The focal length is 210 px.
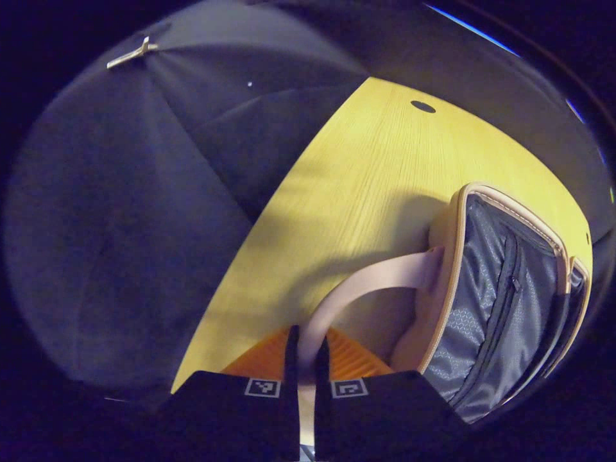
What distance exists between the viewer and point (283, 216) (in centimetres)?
18.9

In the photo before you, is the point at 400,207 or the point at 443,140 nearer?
the point at 400,207

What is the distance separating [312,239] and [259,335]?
0.336 ft

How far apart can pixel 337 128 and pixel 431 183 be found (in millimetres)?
152

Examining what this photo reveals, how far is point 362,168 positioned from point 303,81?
36.3 cm

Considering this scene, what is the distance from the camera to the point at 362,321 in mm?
143

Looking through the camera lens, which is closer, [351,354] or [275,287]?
[351,354]

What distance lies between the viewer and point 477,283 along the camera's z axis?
4.95 inches

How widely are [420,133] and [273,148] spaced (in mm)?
325

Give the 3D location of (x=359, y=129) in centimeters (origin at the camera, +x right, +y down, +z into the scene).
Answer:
(7.3, -16.4, 25.3)

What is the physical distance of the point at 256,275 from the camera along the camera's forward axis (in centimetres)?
16.4

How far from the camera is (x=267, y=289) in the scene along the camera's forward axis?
6.24 inches

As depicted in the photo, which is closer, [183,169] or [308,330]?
[308,330]

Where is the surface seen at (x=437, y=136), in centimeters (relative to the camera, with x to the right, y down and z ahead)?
(21.3, -17.9, 25.6)

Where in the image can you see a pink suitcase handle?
(373, 276)

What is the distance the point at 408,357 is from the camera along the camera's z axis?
0.338 feet

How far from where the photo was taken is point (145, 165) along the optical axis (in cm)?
25.6

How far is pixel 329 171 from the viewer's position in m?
0.21
